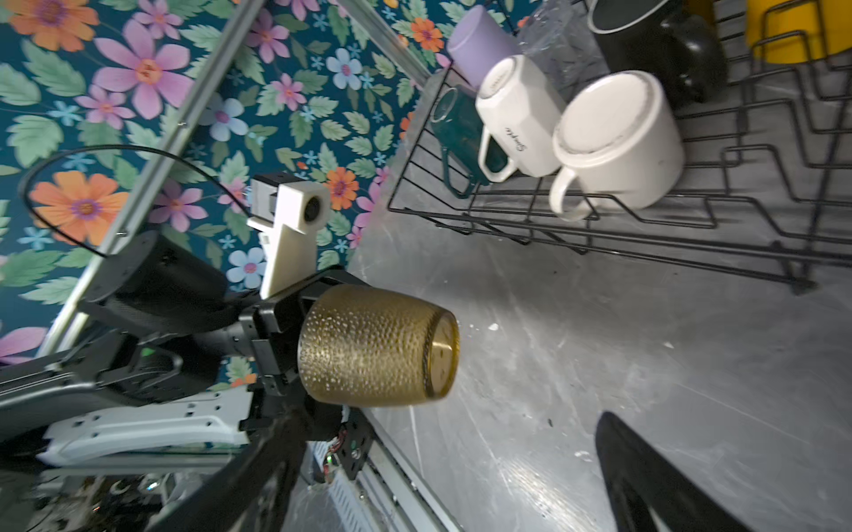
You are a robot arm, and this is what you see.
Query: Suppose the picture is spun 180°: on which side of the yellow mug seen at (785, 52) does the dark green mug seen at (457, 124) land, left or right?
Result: right
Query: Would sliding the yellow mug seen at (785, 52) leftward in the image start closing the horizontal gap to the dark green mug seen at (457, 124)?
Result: yes
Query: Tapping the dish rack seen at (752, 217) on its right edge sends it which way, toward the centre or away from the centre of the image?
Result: toward the centre
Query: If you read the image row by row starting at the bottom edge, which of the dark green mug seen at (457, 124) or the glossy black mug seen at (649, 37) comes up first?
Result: the dark green mug
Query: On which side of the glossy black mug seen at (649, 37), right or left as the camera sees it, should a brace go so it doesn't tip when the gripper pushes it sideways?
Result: right
